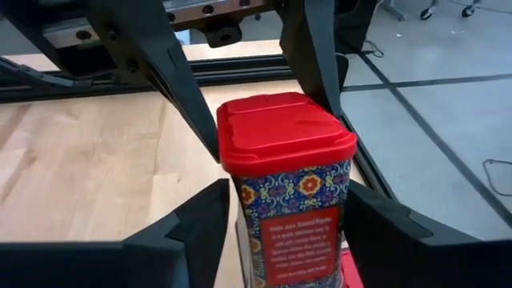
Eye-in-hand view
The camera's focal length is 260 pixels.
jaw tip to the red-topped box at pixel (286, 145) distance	1.3 inches
